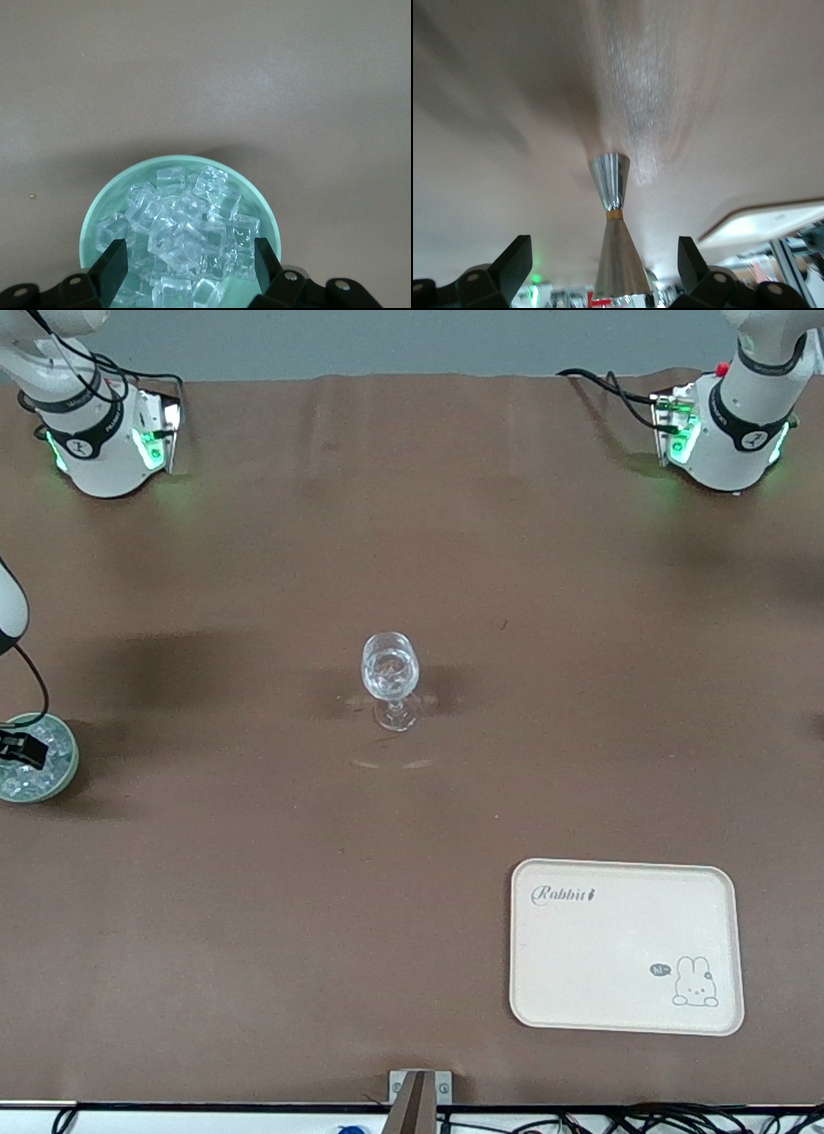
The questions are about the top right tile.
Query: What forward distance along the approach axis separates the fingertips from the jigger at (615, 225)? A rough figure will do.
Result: 40 millimeters
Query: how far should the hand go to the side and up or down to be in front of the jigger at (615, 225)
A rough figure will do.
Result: 6 millimeters right, then 2 millimeters up
